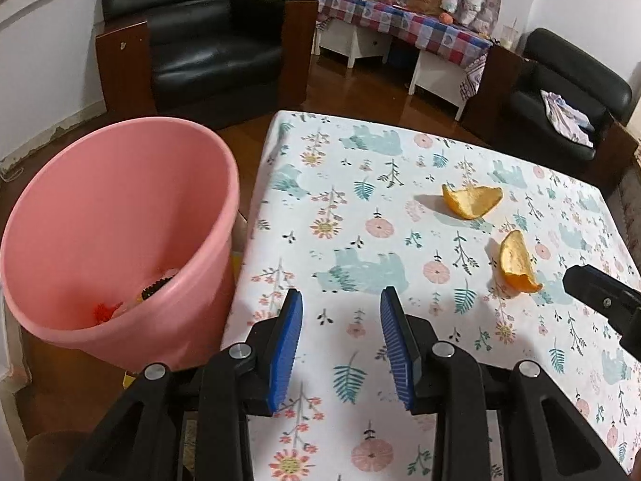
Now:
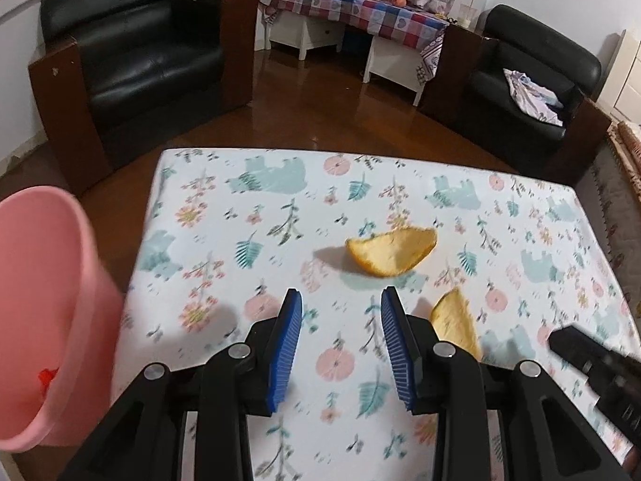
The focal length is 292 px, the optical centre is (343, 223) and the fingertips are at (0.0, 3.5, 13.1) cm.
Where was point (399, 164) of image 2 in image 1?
[468, 147]
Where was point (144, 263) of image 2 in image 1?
[276, 185]
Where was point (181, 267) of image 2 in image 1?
[309, 193]
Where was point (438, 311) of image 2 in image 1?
[506, 243]
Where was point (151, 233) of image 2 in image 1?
[281, 164]
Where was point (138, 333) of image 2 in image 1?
[274, 235]
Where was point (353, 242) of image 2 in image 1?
[446, 188]
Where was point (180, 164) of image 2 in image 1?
[297, 121]
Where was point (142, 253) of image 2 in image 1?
[274, 178]
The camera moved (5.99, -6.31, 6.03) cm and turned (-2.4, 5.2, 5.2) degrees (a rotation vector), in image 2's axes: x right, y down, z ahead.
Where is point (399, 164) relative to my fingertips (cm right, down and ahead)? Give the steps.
Same point in image 1: (468, 147)
Lens distortion: too large to triangulate
Depth ≈ 27.7 cm
Right of the camera ≈ 5.5 cm
Down from the camera ≈ -5.7 cm
Offset = (right, down, depth) − fingertips = (5.5, -5.7, 27.7) − (0.0, 3.5, 13.1) = (5.5, -9.2, 14.6) cm
If I closed now, would that point be between the fingertips? no
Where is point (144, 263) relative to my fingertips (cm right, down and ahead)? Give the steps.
Same point in image 1: (276, 185)
Lens distortion: too large to triangulate
Depth ≈ 16.7 cm
Right of the camera ≈ -13.9 cm
Down from the camera ≈ 2.8 cm
Offset = (right, down, depth) − fingertips = (-13.9, 2.8, 16.7) − (0.0, 3.5, 13.1) = (-13.9, -0.7, 3.6) cm
If I closed now, would that point be between the fingertips? no
